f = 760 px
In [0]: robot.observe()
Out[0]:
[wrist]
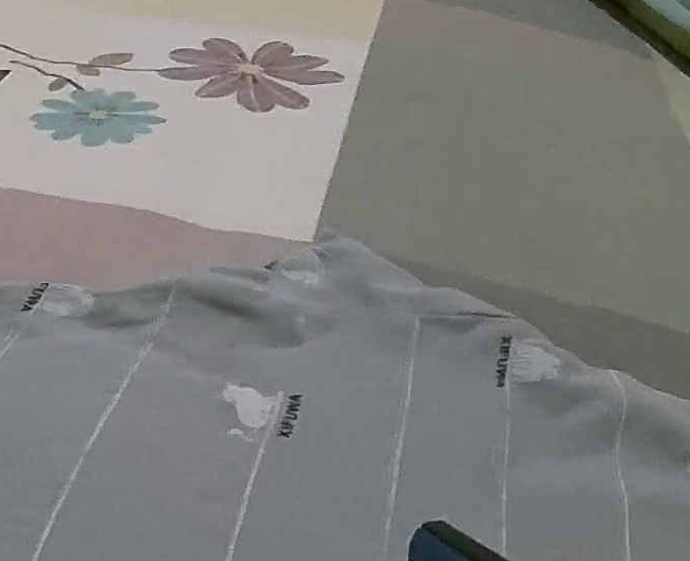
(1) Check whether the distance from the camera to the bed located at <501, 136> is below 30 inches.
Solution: Yes.
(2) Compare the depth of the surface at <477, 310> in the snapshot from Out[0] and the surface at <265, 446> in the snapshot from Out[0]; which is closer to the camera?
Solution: The surface at <265, 446> in the snapshot from Out[0].
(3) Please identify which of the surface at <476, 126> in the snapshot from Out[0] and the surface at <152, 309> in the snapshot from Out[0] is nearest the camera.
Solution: The surface at <152, 309> in the snapshot from Out[0].
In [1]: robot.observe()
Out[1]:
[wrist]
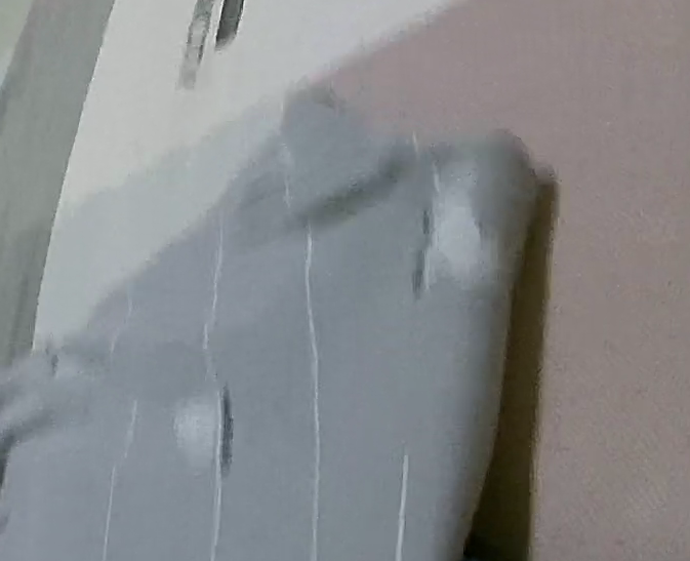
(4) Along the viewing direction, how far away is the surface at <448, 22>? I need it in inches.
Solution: 8.2 inches.
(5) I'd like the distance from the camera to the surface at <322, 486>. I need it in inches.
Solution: 6.6 inches.
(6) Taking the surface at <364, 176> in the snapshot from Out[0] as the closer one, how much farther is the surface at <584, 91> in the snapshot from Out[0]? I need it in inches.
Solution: 5.6 inches.
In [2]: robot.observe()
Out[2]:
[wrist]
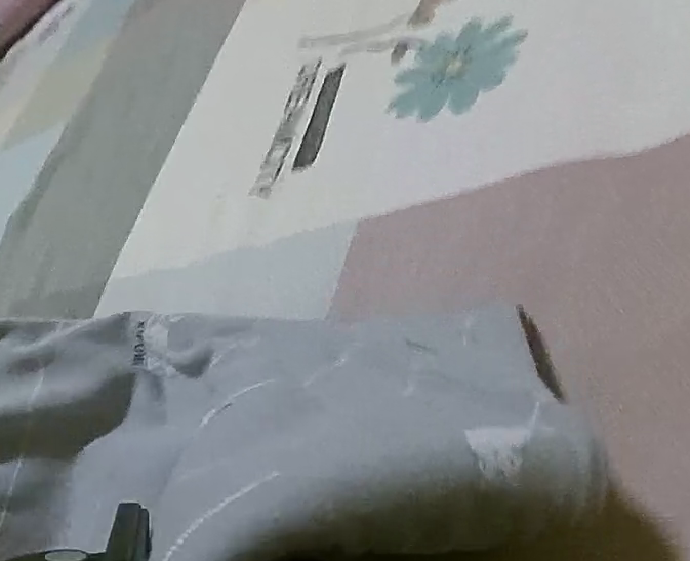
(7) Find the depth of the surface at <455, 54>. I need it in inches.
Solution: 13.9 inches.
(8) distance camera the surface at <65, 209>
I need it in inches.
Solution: 21.8 inches.
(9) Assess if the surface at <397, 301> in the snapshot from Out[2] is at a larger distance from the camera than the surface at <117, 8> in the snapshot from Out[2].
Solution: No.
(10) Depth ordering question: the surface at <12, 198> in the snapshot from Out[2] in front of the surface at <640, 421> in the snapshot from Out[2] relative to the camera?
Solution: No.
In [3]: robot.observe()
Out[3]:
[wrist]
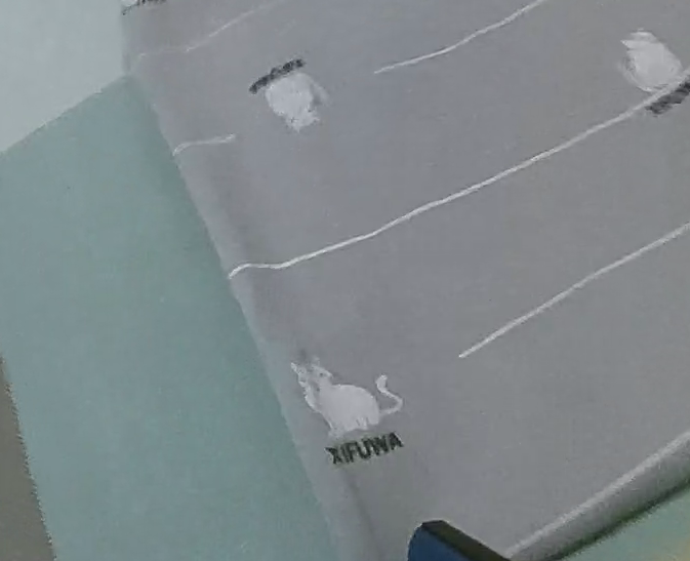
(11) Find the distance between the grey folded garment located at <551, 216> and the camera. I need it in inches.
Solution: 7.5 inches.
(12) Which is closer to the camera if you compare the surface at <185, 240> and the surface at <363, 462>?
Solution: The surface at <363, 462>.
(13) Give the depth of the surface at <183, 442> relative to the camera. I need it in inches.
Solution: 7.5 inches.
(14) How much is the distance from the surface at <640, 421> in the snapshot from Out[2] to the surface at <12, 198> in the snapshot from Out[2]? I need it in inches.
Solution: 24.5 inches.
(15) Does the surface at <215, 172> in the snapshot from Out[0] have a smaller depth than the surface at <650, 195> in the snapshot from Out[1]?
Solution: No.
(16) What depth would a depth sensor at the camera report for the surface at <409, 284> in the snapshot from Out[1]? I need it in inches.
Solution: 6.4 inches.
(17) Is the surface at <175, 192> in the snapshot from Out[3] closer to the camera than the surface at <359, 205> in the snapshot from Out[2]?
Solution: Yes.
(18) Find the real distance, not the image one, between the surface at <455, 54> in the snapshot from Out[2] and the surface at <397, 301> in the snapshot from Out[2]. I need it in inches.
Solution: 5.5 inches.
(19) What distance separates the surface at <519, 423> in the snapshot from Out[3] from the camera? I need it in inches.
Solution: 6.6 inches.
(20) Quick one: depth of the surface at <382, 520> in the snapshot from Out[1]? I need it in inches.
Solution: 5.9 inches.
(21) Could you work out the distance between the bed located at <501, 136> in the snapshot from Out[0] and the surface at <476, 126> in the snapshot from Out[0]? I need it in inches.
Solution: 0.7 inches.
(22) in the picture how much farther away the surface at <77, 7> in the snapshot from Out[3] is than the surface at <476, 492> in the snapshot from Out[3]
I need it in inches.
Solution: 6.0 inches.
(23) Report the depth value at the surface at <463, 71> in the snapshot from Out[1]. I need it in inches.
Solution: 7.8 inches.
